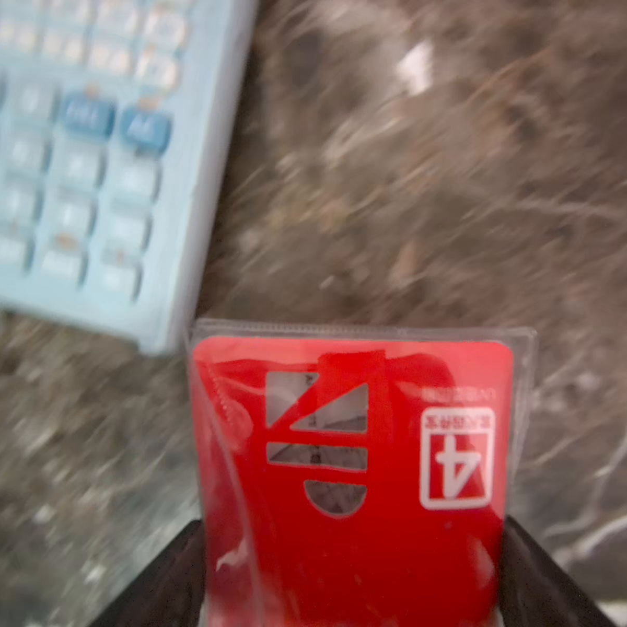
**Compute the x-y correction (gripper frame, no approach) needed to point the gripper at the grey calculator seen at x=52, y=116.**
To line the gripper up with the grey calculator seen at x=52, y=116 in its own frame, it should move 7 centimetres to the left and 9 centimetres up.

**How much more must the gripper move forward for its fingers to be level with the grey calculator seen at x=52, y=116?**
Roughly 3 centimetres.

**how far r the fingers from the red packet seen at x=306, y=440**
Roughly 3 centimetres.

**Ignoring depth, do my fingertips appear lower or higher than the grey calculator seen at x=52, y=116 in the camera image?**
The fingertips are lower in the camera image.

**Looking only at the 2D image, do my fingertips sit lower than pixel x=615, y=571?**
No.

